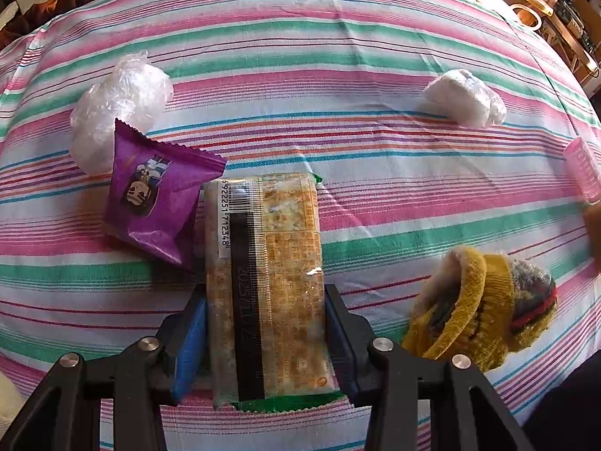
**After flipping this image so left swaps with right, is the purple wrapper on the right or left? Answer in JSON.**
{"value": "right"}

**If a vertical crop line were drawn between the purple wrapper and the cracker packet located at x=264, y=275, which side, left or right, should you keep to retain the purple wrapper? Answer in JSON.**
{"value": "left"}

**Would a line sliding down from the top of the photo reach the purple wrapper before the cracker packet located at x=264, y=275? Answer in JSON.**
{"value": "yes"}

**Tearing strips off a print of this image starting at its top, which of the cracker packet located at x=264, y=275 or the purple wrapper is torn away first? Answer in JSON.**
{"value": "the purple wrapper"}

